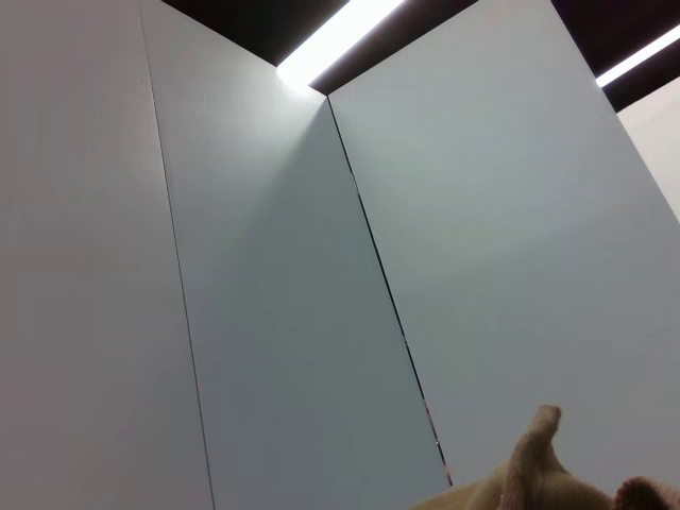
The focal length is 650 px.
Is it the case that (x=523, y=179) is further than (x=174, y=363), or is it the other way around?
(x=523, y=179)

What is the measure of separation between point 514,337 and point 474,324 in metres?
0.070

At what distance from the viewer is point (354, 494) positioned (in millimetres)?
816

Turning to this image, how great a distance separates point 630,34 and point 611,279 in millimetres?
1936

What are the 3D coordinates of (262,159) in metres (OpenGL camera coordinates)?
(-0.110, 0.154, -1.017)

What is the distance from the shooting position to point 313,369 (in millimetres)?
867

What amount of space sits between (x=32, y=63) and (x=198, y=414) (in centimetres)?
41.8

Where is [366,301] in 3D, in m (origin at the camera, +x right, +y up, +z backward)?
(0.055, -0.073, -1.079)

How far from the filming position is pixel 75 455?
544 mm

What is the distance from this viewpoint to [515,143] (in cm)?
107.1

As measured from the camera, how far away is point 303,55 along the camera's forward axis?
4.273 feet

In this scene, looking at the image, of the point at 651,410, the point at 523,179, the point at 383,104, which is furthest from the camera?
the point at 383,104

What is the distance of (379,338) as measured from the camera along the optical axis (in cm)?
105.5

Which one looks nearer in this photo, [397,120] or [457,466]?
[457,466]

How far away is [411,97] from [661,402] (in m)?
0.686

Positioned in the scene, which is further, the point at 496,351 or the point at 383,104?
the point at 383,104

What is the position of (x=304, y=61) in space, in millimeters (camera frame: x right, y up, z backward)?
(-58, 398, -1313)

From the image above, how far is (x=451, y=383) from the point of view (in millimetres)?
1035

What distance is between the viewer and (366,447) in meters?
0.881

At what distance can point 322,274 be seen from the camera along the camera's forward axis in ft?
3.291

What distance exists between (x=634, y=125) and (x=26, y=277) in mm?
1328

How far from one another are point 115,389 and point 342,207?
0.646 meters

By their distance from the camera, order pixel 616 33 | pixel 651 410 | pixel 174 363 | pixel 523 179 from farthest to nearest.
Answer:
pixel 616 33
pixel 523 179
pixel 651 410
pixel 174 363
